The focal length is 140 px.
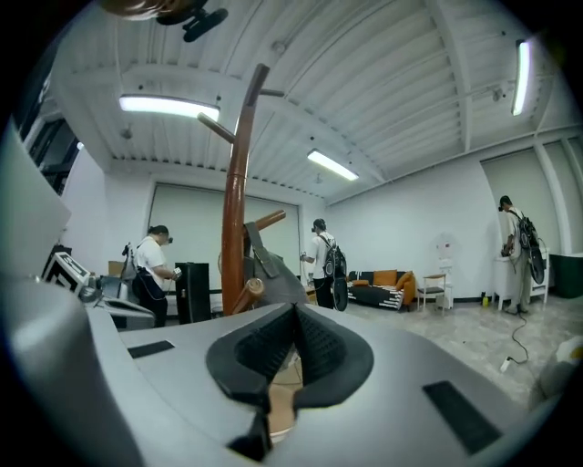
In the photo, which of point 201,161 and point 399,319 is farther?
point 201,161

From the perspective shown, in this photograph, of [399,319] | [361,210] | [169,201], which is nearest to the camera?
[399,319]

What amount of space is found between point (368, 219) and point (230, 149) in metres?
3.923

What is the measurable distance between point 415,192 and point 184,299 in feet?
17.463

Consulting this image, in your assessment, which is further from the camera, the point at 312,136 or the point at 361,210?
the point at 361,210

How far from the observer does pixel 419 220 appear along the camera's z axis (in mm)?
2581

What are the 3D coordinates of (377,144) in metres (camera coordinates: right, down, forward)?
(1.682, -1.788, 2.230)

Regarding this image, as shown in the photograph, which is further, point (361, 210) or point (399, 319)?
point (361, 210)

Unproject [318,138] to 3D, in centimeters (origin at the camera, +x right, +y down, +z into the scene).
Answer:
(44.7, -172.2, 217.6)

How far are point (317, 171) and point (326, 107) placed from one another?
5.847 feet

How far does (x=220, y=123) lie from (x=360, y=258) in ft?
14.949

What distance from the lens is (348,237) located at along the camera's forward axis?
4264mm

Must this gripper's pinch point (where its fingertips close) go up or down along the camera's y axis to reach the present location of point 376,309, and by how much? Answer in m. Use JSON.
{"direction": "down", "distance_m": 1.594}

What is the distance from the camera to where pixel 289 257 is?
4176mm

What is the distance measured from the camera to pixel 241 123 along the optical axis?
0.761ft

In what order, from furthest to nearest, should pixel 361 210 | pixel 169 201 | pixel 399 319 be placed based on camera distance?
pixel 361 210 → pixel 169 201 → pixel 399 319

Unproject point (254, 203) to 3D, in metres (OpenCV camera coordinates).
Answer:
(-1.072, -0.826, 3.676)

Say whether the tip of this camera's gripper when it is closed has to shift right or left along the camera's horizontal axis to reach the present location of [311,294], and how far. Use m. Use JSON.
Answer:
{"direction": "right", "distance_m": 0.425}

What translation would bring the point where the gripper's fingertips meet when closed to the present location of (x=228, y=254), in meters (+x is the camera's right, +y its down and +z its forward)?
(-0.087, -0.024, 0.081)

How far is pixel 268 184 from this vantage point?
146.66 inches

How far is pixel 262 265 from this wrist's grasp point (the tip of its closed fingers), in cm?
10.1

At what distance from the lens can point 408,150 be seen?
7.394ft

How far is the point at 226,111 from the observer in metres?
1.519

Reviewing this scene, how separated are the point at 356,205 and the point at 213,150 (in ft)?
13.447

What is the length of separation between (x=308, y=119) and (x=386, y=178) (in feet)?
9.020

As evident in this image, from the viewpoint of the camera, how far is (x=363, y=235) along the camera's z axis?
12.661ft

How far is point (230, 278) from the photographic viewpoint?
18.2 centimetres
